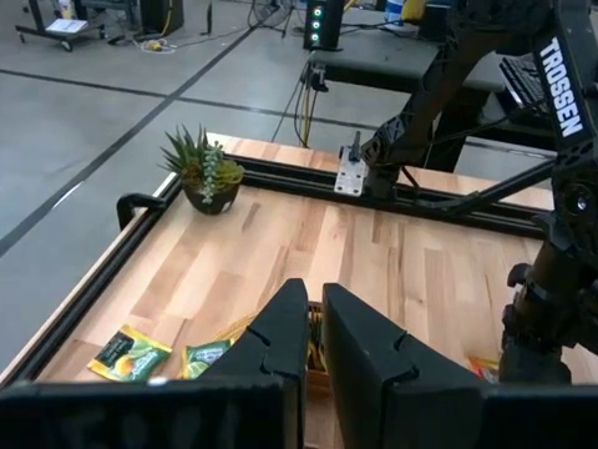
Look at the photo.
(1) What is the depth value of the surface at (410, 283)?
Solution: About 618 millimeters
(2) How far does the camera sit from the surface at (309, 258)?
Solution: About 639 millimeters
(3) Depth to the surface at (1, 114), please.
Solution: About 2700 millimeters
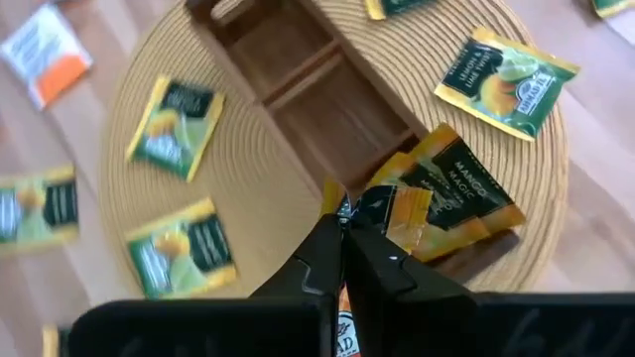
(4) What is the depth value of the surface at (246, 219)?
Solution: About 252 millimeters
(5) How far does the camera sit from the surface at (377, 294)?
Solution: About 66 millimeters
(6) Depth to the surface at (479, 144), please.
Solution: About 235 millimeters
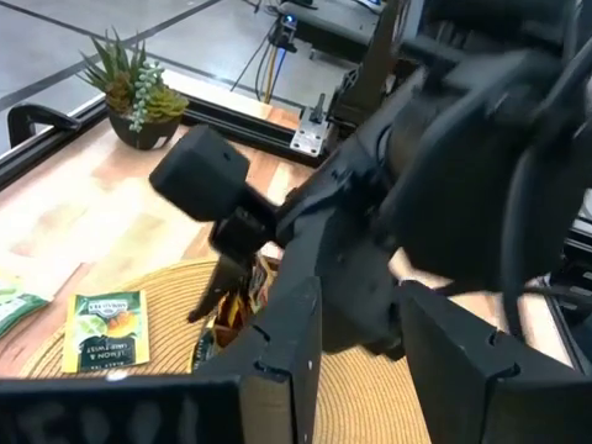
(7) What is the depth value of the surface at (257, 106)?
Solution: About 800 millimeters
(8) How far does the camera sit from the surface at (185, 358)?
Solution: About 373 millimeters
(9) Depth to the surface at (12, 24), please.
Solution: About 2684 millimeters
